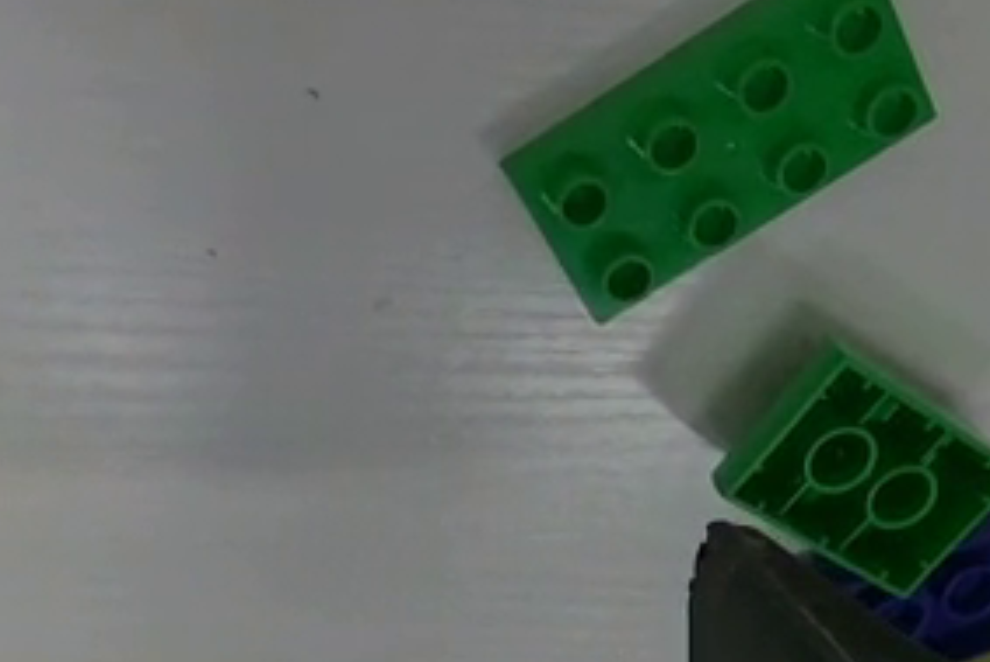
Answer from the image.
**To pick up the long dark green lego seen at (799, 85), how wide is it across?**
3.2 cm

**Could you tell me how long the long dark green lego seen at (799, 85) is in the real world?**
6.1 cm

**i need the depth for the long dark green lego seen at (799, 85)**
21.1 cm

